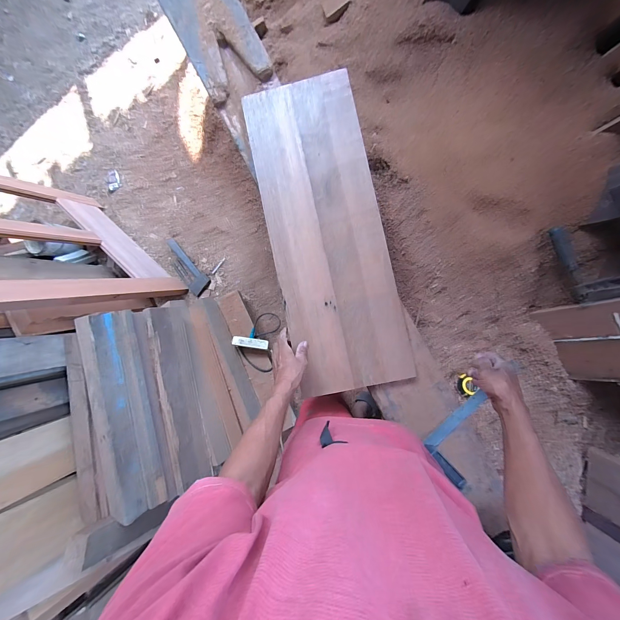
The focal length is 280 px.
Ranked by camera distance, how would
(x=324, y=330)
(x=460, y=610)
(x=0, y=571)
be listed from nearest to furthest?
(x=460, y=610) < (x=324, y=330) < (x=0, y=571)

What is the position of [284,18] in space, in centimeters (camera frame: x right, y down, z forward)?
(-10.0, -115.5, 109.6)

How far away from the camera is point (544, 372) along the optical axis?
848 millimetres

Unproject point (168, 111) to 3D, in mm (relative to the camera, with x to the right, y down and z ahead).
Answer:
(-766, -1079, 1501)

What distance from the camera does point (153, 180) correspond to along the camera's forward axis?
1541 mm

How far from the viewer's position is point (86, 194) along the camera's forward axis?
62.51 inches

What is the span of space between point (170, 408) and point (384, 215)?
3.144 feet

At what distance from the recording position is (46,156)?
1681 mm

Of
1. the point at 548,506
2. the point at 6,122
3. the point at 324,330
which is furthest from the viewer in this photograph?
the point at 6,122

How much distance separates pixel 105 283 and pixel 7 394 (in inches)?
18.86

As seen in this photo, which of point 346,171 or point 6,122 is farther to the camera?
point 6,122

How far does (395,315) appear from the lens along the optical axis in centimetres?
66.0

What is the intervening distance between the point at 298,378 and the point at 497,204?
71.1 cm

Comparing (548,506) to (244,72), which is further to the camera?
(244,72)

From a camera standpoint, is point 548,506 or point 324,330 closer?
point 548,506

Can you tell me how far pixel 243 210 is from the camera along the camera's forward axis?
4.568 ft

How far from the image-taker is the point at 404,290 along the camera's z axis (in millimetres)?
871

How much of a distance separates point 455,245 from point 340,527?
78.7 centimetres

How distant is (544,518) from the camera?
36.3 cm

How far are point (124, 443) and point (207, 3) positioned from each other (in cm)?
127.6

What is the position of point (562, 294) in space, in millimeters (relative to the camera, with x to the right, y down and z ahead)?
(709, -43, 775)

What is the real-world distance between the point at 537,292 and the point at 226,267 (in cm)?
126.9

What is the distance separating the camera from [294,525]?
253 mm
